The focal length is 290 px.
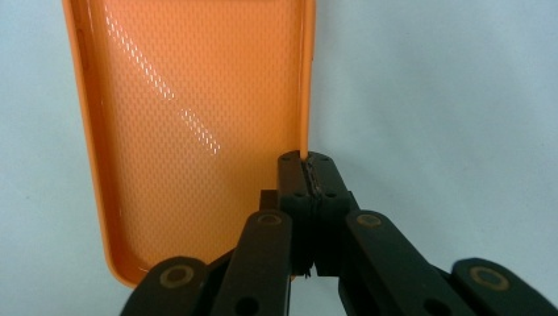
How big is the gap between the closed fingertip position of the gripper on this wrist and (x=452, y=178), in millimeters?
64

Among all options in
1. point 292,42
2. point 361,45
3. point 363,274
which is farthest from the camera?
point 361,45

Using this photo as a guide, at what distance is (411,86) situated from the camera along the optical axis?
0.108m

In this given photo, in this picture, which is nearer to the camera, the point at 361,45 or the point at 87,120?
the point at 87,120

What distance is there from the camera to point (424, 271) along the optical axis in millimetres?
54

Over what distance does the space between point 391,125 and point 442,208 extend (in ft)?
0.146

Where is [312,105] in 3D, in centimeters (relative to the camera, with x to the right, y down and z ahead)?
(1.3, -1.9, 10.8)

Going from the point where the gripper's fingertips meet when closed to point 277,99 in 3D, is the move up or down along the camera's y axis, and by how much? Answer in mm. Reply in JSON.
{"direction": "up", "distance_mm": 24}

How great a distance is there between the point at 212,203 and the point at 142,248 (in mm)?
29

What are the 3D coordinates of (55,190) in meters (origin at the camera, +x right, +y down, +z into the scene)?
(-0.088, 0.013, 0.112)

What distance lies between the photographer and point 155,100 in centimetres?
8.4

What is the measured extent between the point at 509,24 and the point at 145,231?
14.9 cm

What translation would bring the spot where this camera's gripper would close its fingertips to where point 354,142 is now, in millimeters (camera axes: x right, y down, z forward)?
(21, -12, 0)

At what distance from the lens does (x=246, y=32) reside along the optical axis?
0.265 feet

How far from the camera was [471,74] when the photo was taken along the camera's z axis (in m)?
0.108

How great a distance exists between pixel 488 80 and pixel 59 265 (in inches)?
7.45

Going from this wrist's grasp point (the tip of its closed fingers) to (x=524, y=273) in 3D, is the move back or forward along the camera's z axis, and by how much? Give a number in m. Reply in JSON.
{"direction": "forward", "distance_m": 0.020}

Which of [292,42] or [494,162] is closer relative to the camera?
[292,42]

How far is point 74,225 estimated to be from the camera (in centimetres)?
11.6

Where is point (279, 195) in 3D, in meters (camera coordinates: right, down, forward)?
(0.000, 0.010, 0.076)

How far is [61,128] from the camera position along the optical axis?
0.106m

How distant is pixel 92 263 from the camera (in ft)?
0.396

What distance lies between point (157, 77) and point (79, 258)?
0.090 m

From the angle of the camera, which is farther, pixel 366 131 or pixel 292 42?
pixel 366 131

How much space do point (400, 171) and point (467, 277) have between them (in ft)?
0.216

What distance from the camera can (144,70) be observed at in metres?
0.082

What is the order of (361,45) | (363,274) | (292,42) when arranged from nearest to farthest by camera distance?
(363,274) → (292,42) → (361,45)
